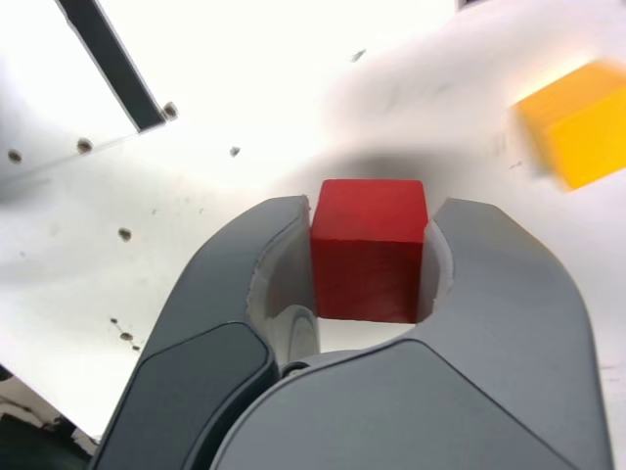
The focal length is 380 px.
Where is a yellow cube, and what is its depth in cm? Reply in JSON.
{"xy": [574, 117], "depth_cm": 16.9}
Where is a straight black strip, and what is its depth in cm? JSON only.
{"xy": [110, 56], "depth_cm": 20.6}
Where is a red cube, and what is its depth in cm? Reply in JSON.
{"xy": [385, 261], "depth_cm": 12.2}
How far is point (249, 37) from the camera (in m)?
0.20
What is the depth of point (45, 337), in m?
0.35
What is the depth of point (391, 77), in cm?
20.2
